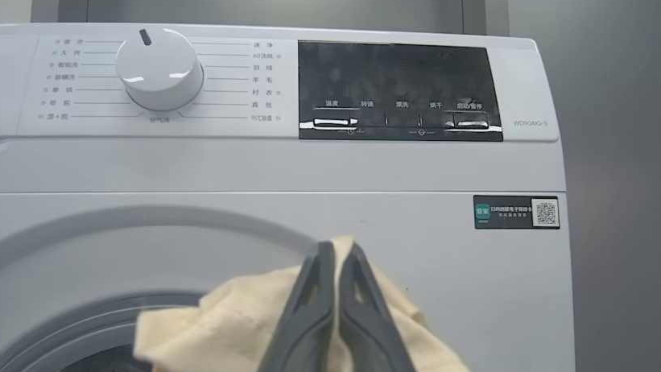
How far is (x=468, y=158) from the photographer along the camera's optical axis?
28.7cm

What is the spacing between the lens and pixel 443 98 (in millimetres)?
297

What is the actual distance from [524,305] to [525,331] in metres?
0.02

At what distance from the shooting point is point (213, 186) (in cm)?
26.7

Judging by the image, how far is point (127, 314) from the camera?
0.875 ft

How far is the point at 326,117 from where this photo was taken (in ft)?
0.94

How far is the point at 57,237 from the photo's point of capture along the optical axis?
0.27m

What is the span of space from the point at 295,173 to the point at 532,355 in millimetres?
213

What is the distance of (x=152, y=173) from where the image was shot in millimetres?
267

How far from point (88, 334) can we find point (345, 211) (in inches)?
7.55

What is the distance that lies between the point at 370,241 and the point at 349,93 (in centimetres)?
10.9

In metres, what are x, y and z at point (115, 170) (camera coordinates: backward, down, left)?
(-0.269, -0.010, 0.144)

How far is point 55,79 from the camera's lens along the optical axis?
0.28 metres

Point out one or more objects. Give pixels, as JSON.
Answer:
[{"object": "washing machine", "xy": [398, 269]}, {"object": "cream fabric", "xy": [212, 332]}]

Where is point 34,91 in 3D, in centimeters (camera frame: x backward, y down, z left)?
(-27.6, -6.5, 20.3)
